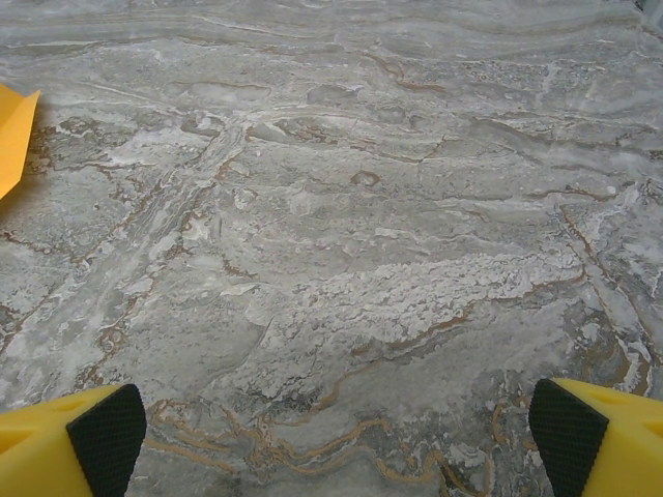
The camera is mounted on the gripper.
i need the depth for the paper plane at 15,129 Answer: 23.1 centimetres
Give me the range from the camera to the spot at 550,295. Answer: 16.8 centimetres
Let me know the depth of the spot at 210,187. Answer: 20.8 centimetres
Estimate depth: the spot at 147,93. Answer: 26.0 centimetres
